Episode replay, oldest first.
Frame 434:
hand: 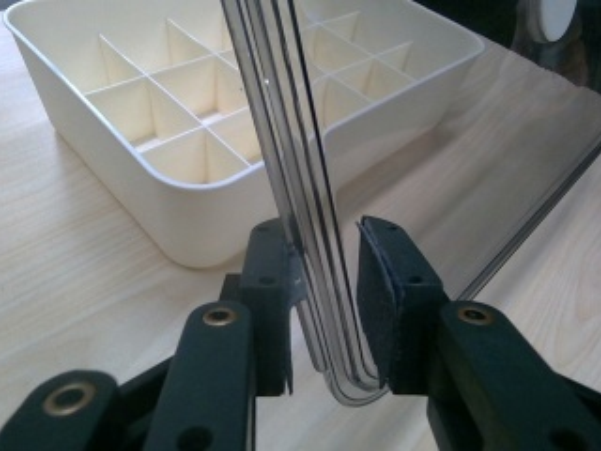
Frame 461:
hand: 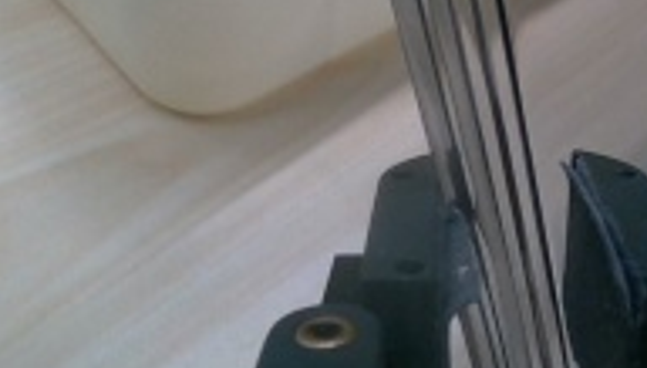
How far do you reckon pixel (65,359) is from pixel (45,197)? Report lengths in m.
0.051
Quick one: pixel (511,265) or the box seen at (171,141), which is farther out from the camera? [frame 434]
pixel (511,265)
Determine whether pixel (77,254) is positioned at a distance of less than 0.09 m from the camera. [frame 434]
No.
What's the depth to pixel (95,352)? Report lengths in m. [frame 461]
0.200
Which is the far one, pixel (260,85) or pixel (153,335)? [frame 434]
pixel (153,335)
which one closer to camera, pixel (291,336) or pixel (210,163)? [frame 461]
pixel (291,336)
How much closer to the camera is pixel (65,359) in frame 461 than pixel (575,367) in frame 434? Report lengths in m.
0.046
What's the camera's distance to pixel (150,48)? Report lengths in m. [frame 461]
0.219
